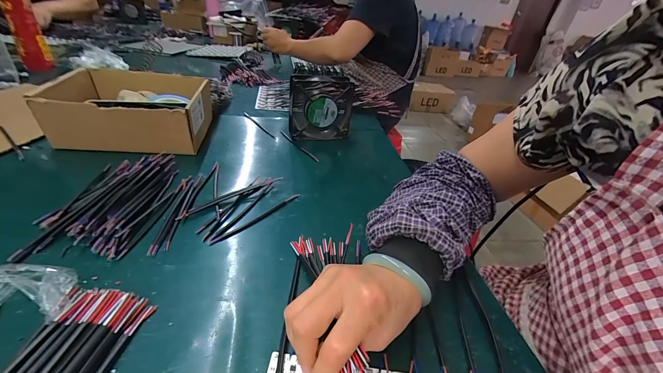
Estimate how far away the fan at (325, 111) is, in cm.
55.7
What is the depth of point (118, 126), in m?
0.468
